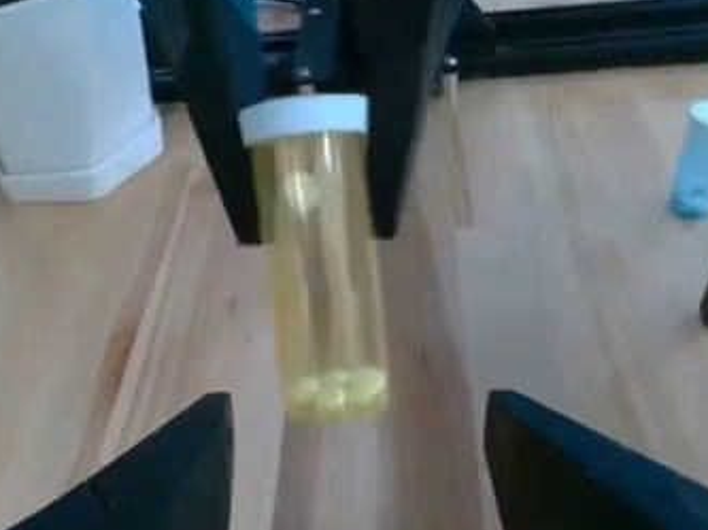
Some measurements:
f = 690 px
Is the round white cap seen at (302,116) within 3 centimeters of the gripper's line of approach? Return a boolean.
false

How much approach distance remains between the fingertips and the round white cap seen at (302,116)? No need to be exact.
5 centimeters

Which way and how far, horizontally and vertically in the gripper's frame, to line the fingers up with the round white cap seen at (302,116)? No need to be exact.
1 centimeter left, 4 centimeters up

